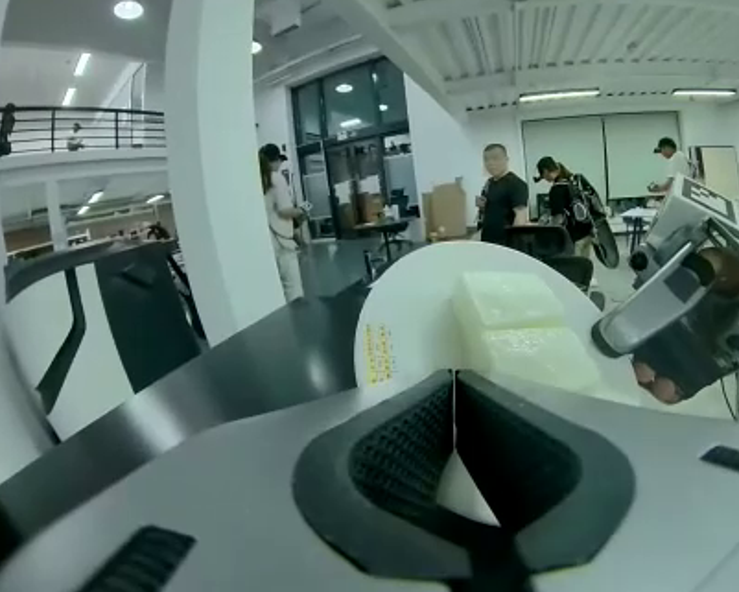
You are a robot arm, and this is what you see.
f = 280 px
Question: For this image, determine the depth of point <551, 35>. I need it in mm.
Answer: About 1648 mm from the camera.

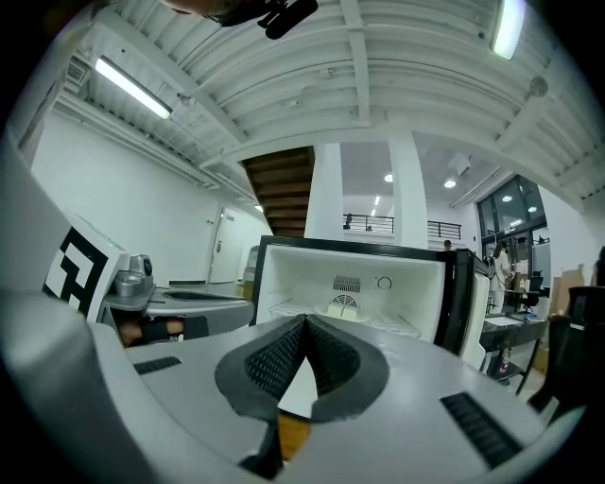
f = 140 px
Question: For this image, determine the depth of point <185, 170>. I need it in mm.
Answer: About 2089 mm from the camera.

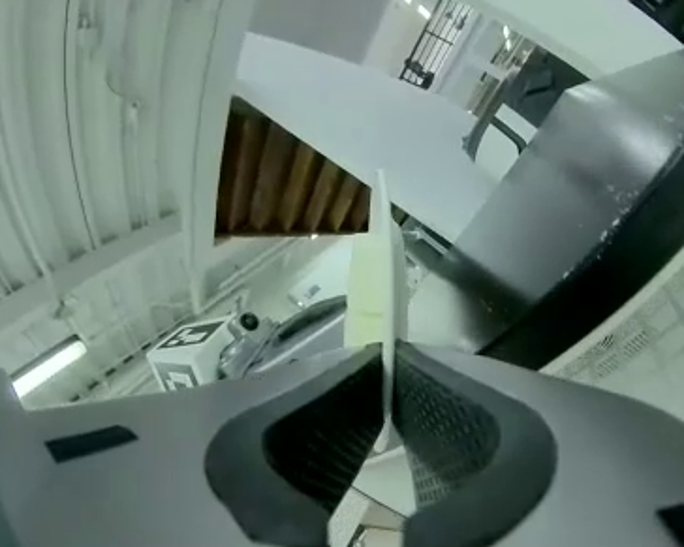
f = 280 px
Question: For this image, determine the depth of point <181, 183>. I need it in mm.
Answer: About 1782 mm from the camera.

